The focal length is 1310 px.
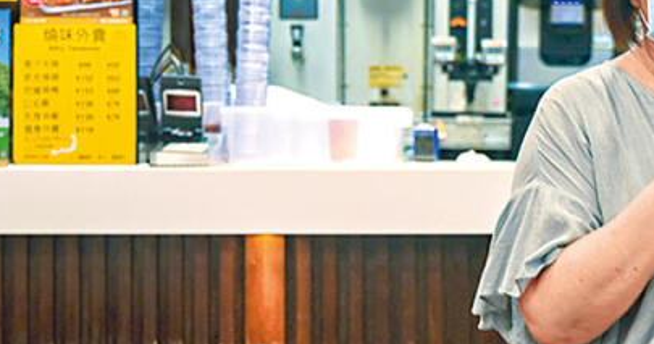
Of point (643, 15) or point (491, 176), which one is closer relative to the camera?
point (643, 15)

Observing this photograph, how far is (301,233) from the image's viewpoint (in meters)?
2.72

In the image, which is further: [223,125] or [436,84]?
[436,84]

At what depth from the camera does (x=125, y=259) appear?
280 centimetres

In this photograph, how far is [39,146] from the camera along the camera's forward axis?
2.95 m

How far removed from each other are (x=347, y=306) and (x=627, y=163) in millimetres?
1428

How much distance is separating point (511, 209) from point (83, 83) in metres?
1.75

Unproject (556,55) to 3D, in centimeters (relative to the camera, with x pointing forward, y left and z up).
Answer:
(558, -99, 50)

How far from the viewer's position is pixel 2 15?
3008 mm

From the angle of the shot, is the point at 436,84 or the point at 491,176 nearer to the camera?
the point at 491,176

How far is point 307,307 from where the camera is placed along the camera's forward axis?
2747 mm

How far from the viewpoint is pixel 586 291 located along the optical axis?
1282 mm

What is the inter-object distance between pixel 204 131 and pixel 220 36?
1.07 feet

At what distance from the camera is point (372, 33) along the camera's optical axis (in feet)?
20.2

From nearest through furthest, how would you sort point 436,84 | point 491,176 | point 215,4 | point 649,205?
point 649,205 < point 491,176 < point 215,4 < point 436,84

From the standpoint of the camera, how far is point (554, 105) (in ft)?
4.62

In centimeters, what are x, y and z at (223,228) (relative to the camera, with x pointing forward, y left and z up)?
(273, 21, -12)

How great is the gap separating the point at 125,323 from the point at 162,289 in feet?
0.35

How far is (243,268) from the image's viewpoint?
9.06ft

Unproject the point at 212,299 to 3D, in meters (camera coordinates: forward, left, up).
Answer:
(2.78, 0.24, -0.27)

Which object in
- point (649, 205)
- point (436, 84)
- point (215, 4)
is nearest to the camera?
point (649, 205)

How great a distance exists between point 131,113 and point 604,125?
1.73m

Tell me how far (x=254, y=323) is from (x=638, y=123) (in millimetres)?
1511
